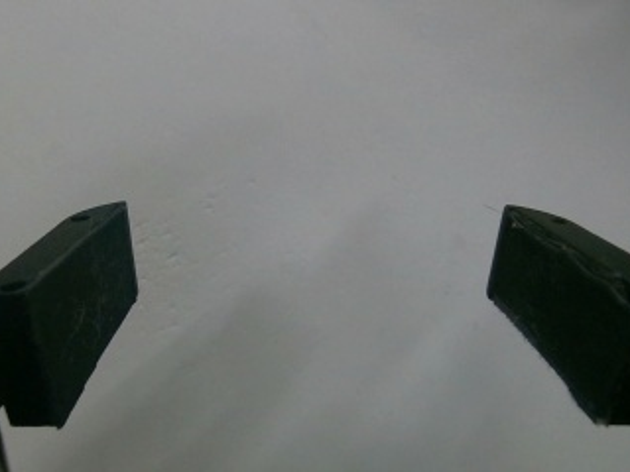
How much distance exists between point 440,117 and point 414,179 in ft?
0.120

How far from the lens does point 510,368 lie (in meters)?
0.146

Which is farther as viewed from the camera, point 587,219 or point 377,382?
point 587,219

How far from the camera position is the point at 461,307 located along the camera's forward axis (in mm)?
152

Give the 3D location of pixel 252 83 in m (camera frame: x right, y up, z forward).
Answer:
(-0.027, 0.066, 0.182)

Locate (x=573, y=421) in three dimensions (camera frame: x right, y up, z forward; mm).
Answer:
(83, -60, 142)

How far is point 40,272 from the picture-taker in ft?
0.218

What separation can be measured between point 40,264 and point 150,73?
5.19 inches

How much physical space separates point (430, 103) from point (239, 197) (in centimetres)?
9.7

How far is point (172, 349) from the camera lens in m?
0.129

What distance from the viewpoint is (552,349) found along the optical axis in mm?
84

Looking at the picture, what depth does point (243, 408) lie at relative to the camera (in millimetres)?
126

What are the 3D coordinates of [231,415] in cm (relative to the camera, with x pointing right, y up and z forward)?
(-2.5, -5.3, 12.4)

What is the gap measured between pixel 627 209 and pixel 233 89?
0.558 ft

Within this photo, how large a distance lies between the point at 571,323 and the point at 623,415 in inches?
0.62

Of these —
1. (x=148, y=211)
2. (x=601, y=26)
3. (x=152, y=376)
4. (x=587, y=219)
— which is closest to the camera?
(x=152, y=376)

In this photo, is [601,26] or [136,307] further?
[601,26]

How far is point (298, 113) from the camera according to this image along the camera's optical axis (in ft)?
0.584

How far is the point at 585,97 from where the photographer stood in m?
0.207

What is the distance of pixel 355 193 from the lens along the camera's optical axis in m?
0.165

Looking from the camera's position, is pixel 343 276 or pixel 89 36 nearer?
pixel 343 276

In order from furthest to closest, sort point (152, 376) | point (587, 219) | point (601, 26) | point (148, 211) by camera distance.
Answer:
point (601, 26) → point (587, 219) → point (148, 211) → point (152, 376)

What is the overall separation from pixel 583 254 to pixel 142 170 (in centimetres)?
13.8
